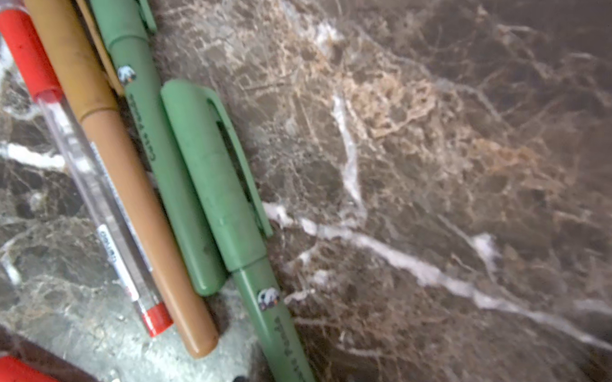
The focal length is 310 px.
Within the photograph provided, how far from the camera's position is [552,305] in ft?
0.32

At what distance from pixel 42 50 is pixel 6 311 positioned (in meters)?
0.09

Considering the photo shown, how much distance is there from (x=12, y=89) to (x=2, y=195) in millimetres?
37

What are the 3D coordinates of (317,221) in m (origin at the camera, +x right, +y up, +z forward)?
(0.004, -0.009, 0.102)

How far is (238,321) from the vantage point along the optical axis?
10.3 centimetres

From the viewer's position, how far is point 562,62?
0.326ft

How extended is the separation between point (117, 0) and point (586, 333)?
176mm

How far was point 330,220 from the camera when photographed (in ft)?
0.34

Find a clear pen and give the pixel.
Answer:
[82,166]

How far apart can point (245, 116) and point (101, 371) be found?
9.8 centimetres

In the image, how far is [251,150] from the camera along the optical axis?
0.10 m

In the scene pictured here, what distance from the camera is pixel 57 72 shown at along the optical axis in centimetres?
9.8

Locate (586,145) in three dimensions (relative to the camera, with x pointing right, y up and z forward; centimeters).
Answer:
(8.7, 1.3, 9.9)

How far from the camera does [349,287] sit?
0.332ft

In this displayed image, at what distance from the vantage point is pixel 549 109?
9.9 cm
